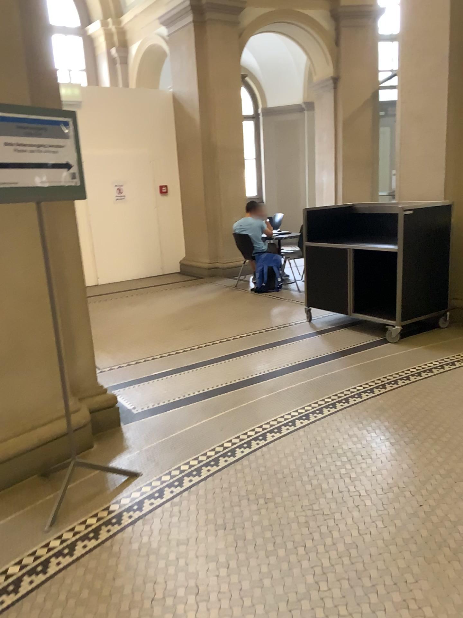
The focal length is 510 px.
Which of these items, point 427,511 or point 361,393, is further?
point 361,393

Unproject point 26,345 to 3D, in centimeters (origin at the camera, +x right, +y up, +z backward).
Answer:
(-109, -20, -273)

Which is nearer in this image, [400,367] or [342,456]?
[342,456]

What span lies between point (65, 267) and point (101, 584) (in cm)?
172

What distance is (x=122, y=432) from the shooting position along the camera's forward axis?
124 inches

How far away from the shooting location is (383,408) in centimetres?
329

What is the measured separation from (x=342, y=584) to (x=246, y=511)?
57 cm

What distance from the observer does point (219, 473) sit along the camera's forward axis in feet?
8.63

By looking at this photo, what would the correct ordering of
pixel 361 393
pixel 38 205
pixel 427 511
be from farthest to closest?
pixel 361 393
pixel 38 205
pixel 427 511

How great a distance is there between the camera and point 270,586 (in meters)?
1.87

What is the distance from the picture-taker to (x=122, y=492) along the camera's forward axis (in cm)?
251

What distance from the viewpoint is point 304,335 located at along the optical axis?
4953mm

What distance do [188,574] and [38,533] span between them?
2.43ft

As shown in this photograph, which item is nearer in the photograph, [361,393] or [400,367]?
[361,393]

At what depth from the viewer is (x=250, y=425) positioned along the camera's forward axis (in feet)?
10.4

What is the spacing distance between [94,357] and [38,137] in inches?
103

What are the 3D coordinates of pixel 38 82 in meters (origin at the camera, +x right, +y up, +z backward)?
(-1.05, 1.22, -2.79)

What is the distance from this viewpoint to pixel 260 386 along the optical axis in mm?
3795

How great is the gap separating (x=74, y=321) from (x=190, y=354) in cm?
166

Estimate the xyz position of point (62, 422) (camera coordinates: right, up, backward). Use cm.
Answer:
(-95, -64, -287)

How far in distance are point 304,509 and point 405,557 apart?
0.48m

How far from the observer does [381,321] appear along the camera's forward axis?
15.9 feet

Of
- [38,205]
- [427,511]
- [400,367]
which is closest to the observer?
[427,511]
